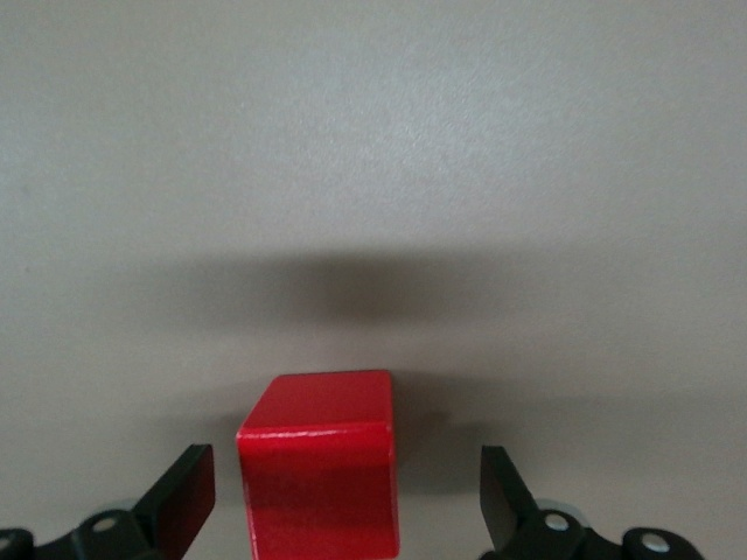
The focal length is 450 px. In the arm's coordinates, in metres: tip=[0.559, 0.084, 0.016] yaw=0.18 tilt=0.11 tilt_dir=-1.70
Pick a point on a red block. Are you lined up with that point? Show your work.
Red block: pixel (318, 464)
Where the gripper would land: (348, 456)
Error right in the picture ~ -0.005 m
Error up in the picture ~ 0.019 m
Picture right, in the arm's axes = (cos(yaw), sin(yaw)) = (cos(0.18), sin(0.18)) = (0.984, 0.179)
Picture up, in the arm's axes = (-sin(yaw), cos(yaw)) = (-0.179, 0.984)
Move = error right * picture right + error up * picture up = -0.005 * (0.984, 0.179) + 0.019 * (-0.179, 0.984) = (-0.008, 0.018) m
Target = tip + move = (0.559, 0.084) + (-0.008, 0.018) = (0.551, 0.102) m
Distance to move = sqrt((-0.008)**2 + 0.018**2) = 0.01970 m
Lined up (within 0.02 m)? 0.01970 < 0.02, so yes
